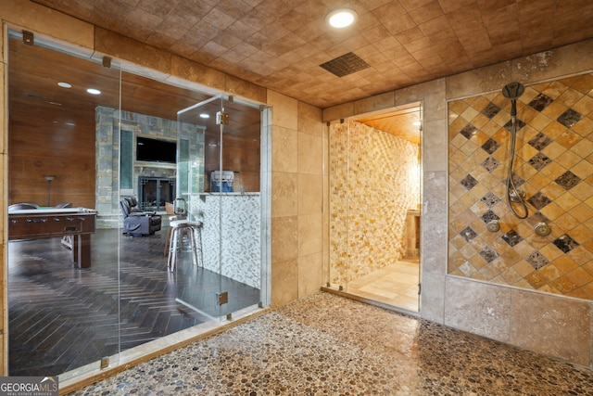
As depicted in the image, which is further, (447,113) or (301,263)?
(301,263)

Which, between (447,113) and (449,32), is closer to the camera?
(449,32)

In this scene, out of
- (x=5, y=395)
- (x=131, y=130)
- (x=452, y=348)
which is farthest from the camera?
(x=131, y=130)

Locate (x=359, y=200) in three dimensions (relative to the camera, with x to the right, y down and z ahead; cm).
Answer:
(90, 4, 392)

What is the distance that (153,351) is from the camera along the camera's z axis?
2.04 m

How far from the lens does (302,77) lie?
259 centimetres

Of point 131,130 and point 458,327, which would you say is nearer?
point 458,327

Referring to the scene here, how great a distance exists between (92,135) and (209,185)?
1.12m

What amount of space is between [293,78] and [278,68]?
0.79 feet

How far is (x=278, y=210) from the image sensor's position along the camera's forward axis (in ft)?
9.68

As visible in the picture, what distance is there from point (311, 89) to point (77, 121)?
6.63 feet

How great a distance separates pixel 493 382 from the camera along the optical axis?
178 centimetres

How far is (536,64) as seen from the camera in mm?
2127

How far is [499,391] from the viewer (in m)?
1.69

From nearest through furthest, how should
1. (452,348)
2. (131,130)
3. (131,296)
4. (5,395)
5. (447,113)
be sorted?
(5,395)
(452,348)
(447,113)
(131,296)
(131,130)

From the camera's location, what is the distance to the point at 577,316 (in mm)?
1976

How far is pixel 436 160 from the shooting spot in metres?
2.61

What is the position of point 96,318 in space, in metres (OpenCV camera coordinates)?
(-1.80, 1.09, 2.48)

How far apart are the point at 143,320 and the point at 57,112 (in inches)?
73.3

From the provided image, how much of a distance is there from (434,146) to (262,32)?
71.9 inches

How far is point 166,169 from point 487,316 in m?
6.25

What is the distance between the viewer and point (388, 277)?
154 inches

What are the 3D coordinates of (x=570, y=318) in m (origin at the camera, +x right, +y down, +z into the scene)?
(1.99, 0.88, 2.00)
